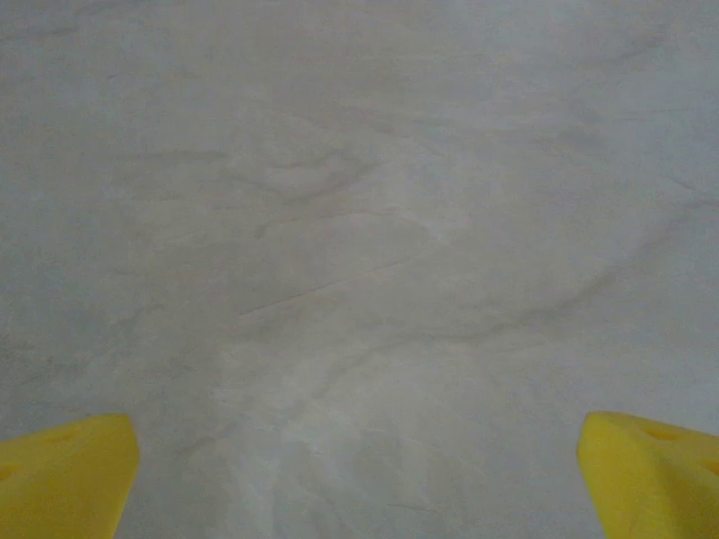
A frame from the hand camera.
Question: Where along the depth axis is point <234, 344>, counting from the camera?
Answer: 23.9 centimeters

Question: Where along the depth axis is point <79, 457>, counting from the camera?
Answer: 7.5 centimeters

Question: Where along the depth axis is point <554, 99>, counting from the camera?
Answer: 29.6 centimeters

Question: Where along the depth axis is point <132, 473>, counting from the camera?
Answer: 9.3 centimeters

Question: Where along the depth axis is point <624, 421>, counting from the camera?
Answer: 8.3 centimeters

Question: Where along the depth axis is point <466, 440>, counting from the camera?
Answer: 21.5 centimeters

